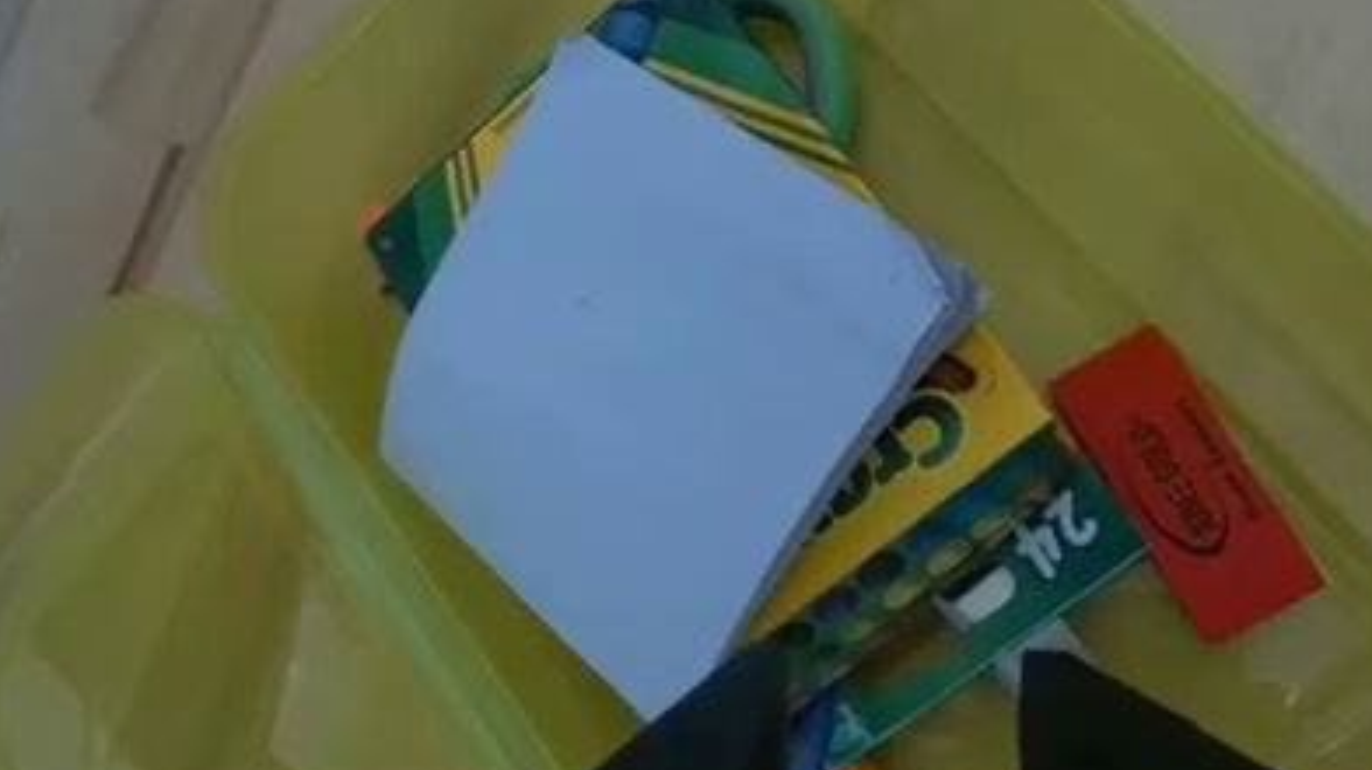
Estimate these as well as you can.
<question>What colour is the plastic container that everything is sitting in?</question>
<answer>The container is a see-through yellow-green.</answer>
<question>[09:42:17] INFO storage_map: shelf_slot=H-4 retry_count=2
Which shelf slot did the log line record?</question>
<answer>Slot H-4</answer>
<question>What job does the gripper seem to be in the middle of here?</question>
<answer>Packing or unpacking school supplies</answer>
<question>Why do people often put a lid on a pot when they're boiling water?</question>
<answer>To trap heat so it boils faster</answer>
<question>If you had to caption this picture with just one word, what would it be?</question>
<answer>Stationery</answer>
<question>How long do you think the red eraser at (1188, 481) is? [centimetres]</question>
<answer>I'd put the red eraser at (1188, 481) at 5.0 centimetres.</answer>
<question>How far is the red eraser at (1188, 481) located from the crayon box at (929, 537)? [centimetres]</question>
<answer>About 4.5 centimetres.</answer>
